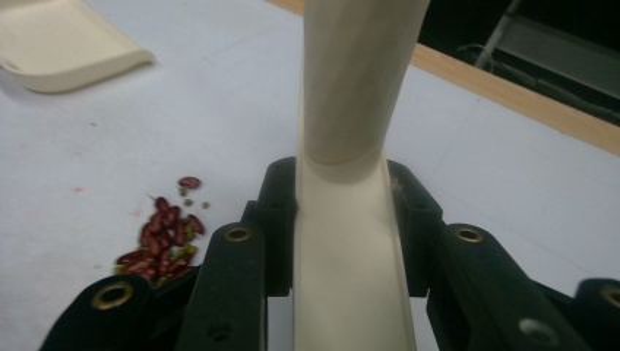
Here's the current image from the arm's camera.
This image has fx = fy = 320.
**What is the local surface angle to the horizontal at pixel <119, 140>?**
0°

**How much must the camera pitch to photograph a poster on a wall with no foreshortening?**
50°

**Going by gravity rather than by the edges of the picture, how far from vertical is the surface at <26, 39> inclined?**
89°

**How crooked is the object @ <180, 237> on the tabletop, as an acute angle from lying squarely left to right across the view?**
76°

